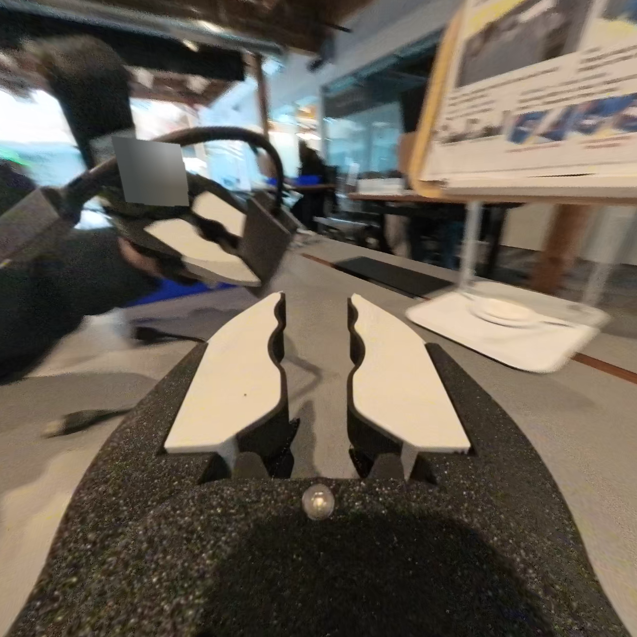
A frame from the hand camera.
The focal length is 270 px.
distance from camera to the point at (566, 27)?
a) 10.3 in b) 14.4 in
a) 10.3 in
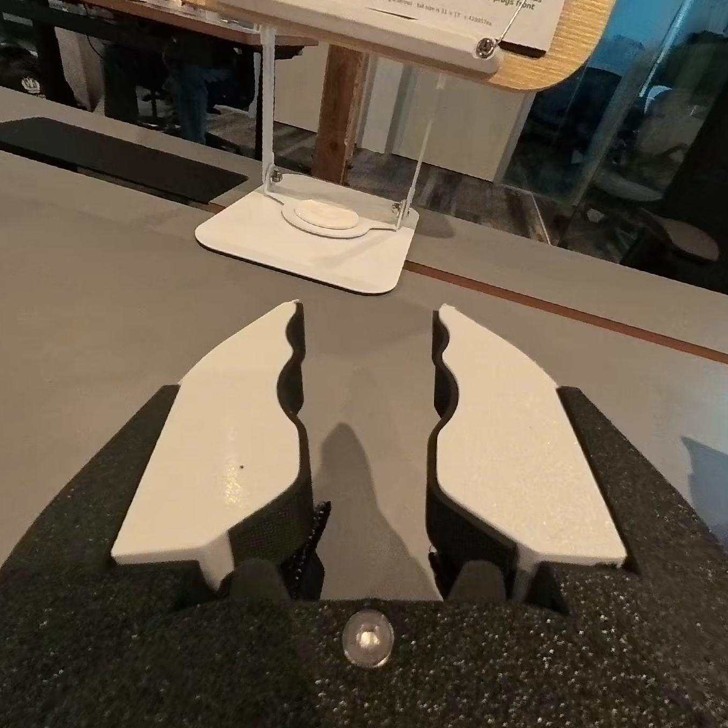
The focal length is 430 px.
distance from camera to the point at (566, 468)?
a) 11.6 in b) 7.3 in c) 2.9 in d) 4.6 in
c) 2.9 in
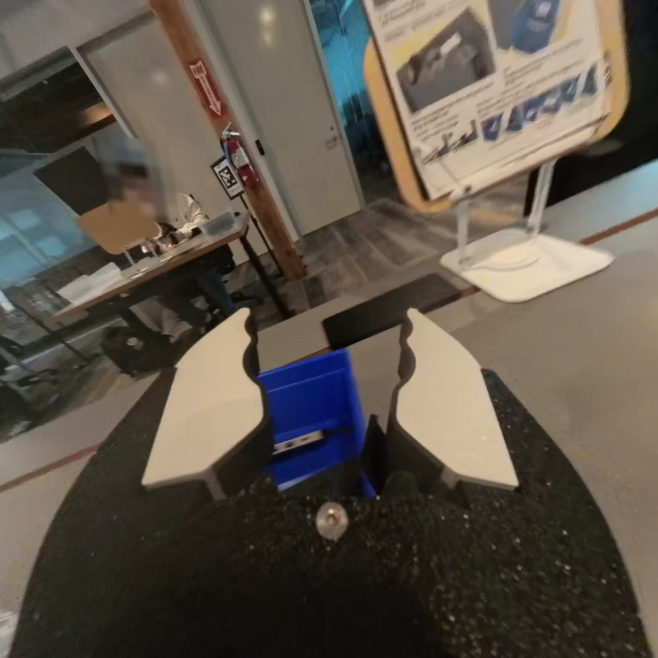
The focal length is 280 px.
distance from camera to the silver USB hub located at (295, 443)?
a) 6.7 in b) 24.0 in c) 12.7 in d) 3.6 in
c) 12.7 in
